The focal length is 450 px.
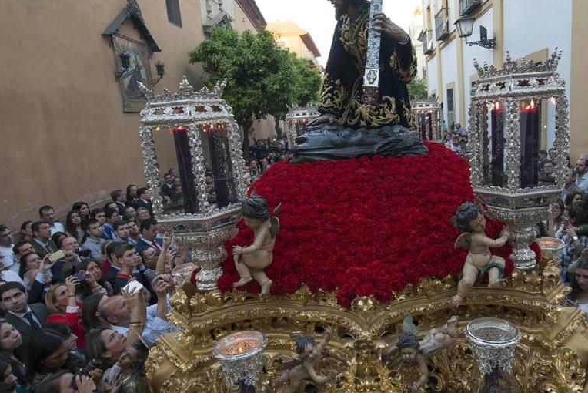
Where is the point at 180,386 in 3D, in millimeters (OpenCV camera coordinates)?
(-547, 954, 2379)

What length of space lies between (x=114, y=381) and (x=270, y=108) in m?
14.6

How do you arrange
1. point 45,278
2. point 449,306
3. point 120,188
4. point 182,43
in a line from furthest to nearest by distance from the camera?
point 182,43, point 120,188, point 45,278, point 449,306

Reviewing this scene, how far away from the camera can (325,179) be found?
3315 millimetres

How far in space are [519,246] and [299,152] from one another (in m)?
2.11

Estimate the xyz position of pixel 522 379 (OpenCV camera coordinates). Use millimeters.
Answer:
(1159, 928, 2135)

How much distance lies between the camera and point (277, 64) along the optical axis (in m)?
15.9

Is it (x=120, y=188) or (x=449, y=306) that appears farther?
(x=120, y=188)

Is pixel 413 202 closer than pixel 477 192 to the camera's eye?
No

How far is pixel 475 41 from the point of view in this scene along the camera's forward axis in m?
14.8

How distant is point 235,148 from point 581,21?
26.6 ft

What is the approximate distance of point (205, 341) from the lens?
8.41ft

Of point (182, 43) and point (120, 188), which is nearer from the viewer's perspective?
point (120, 188)

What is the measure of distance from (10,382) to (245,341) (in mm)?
1404

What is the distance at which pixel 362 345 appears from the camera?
2165 mm

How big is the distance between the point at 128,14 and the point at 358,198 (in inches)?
433

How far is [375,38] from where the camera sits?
332cm

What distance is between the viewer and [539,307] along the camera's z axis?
2.22 metres

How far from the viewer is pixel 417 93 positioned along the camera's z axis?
1218 inches

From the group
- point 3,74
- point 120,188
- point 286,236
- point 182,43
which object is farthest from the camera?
point 182,43

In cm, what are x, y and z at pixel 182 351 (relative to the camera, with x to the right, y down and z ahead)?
(-57, 82, 251)

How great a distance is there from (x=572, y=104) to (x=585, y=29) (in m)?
1.49

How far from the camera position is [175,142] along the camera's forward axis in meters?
2.55
